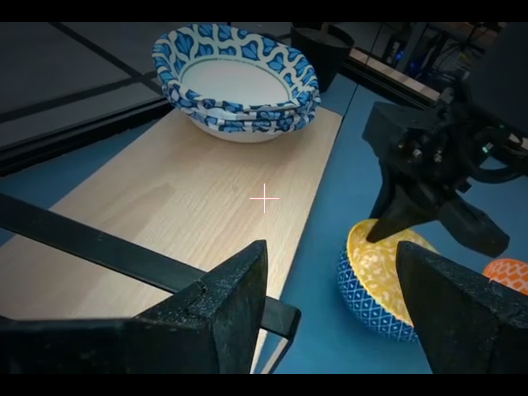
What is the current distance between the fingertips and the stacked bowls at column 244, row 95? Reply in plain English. I'd put it at 35.2 cm.
